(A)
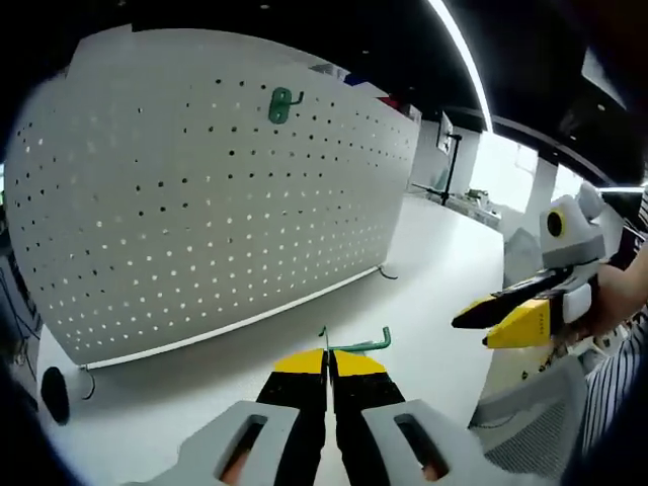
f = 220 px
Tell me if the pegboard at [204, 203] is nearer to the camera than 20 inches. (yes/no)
Yes.

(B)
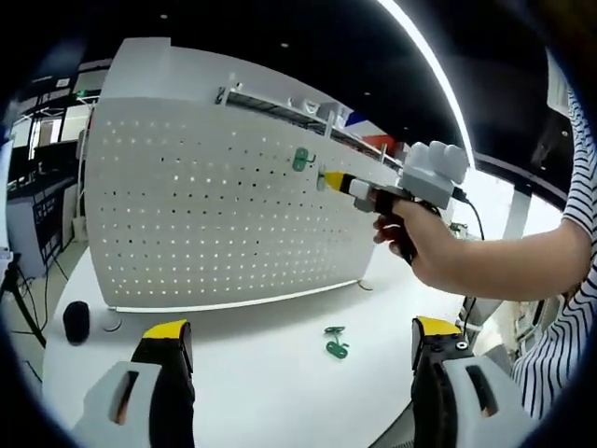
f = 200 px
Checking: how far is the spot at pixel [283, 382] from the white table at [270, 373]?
That's roughly 1.0 inches.

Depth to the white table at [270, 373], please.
Roughly 10.0 inches.

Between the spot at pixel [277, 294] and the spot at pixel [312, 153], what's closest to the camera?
The nearer one is the spot at pixel [312, 153].

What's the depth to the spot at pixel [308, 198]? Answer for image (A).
Depth: 11.6 inches.

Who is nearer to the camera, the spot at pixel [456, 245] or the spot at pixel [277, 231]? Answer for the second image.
Closer: the spot at pixel [456, 245]

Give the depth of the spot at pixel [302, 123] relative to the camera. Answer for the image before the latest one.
Estimated at 9.1 inches.

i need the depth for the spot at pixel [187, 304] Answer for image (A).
Its depth is about 9.2 inches.

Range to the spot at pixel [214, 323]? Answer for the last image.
Its depth is about 12.8 inches.

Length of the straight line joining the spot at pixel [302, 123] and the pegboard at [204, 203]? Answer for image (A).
About 5.9 inches, straight-line.

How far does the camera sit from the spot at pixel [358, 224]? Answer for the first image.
15.9 inches or so.

